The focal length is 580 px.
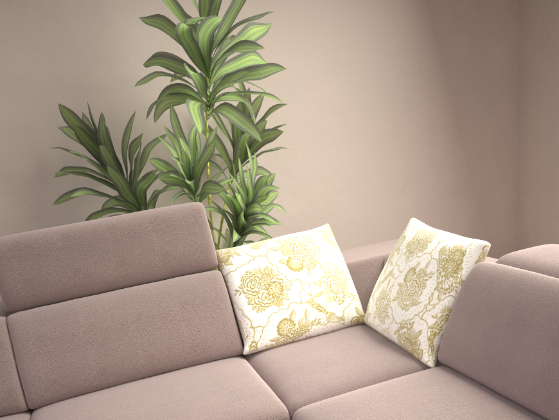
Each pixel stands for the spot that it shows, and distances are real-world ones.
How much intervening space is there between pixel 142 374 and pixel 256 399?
0.52 m

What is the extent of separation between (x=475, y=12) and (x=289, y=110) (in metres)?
1.24

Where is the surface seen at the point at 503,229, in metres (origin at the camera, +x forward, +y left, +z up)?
(3.85, -1.46, -0.12)

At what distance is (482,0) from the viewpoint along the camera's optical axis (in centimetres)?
365

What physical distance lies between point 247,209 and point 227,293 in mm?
594

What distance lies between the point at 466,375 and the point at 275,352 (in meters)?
0.73

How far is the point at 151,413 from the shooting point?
1.75m

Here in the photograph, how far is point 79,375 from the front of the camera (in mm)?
1998

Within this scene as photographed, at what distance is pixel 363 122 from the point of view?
11.4 feet

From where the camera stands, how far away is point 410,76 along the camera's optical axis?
140 inches

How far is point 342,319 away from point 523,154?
2.13 meters

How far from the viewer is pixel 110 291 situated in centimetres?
220

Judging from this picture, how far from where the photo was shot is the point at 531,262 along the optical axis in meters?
1.74

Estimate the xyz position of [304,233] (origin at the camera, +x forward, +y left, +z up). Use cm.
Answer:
(242, -10, -9)

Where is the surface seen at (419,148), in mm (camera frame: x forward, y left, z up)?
(3608, -825, 346)

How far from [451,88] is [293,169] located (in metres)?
1.07

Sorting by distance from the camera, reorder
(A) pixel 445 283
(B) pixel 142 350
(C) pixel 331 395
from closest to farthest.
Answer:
1. (C) pixel 331 395
2. (A) pixel 445 283
3. (B) pixel 142 350

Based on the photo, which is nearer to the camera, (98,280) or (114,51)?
(98,280)

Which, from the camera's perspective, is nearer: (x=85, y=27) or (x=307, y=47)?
(x=85, y=27)

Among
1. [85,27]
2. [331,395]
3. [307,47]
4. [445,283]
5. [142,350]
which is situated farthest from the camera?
[307,47]

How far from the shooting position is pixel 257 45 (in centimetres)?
241

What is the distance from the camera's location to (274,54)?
10.8ft

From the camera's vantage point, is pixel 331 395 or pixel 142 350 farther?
pixel 142 350
